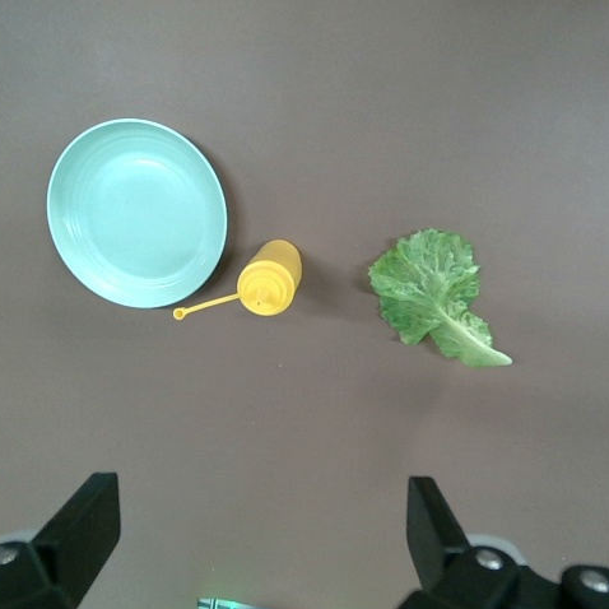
Operator: Tell me, which is closer to the gripper's fingertips: the mint green plate at 136,204 or the yellow squeeze bottle?
Robot: the yellow squeeze bottle
Operator: In the picture, does the green lettuce leaf sit to the left or to the right of the jaws of the gripper?
Robot: right
Operator: Should the gripper move up or down in the image if it needs to get away from the green lettuce leaf?
Robot: down
